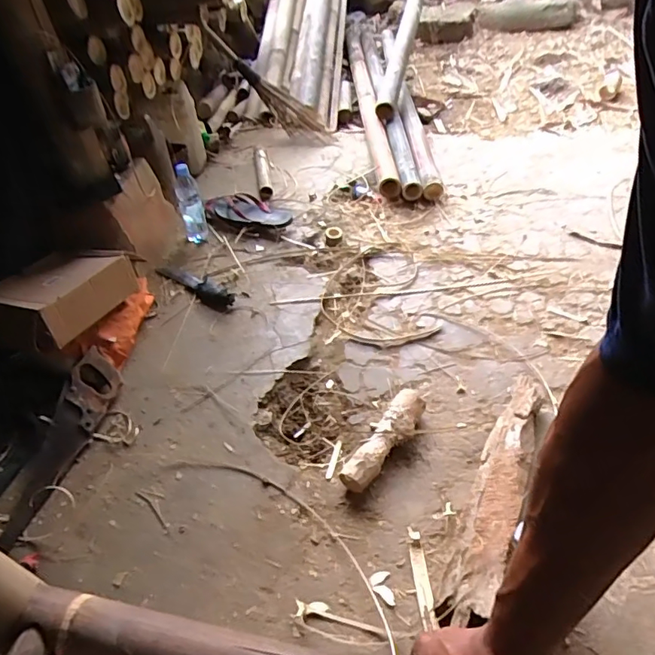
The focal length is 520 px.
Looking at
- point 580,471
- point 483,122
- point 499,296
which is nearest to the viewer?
point 580,471

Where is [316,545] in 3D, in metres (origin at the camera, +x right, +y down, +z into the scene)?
(-0.020, 0.399, 0.956)

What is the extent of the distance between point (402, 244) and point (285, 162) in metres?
0.576

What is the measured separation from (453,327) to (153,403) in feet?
2.435

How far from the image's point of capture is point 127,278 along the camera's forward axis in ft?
4.134

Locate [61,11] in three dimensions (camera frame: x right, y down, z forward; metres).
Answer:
(-0.574, -0.681, 1.125)

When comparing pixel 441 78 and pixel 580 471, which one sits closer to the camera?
pixel 580 471

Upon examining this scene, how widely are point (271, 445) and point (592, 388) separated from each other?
86.6cm

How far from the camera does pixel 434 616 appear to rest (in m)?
0.825

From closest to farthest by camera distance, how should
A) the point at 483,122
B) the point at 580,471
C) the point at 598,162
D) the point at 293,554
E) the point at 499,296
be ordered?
the point at 580,471 < the point at 293,554 < the point at 499,296 < the point at 598,162 < the point at 483,122

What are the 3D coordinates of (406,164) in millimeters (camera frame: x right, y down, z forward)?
(263, -544, 1743)

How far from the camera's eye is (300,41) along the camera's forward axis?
2309 mm

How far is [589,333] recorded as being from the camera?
1.284 meters

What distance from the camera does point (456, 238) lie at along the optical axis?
159.4cm

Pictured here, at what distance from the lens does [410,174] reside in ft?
5.662

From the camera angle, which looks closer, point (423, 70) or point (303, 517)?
point (303, 517)

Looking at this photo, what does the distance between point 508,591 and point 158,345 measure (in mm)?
1064

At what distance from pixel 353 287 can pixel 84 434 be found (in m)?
0.765

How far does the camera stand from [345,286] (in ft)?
4.809

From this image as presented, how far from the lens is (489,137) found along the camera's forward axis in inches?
82.59

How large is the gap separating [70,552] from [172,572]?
0.199 meters

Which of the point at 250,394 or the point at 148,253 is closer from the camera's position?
the point at 250,394

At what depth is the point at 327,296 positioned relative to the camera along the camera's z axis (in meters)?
1.420
